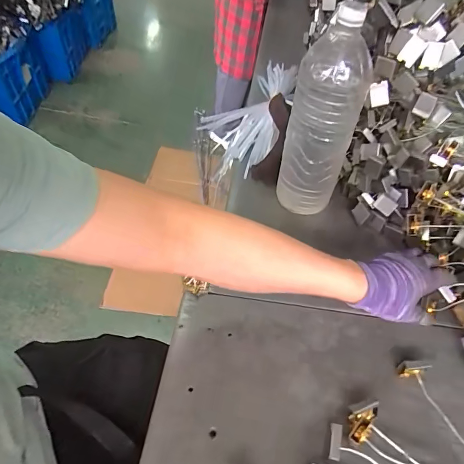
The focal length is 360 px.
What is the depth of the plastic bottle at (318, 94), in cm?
55.0
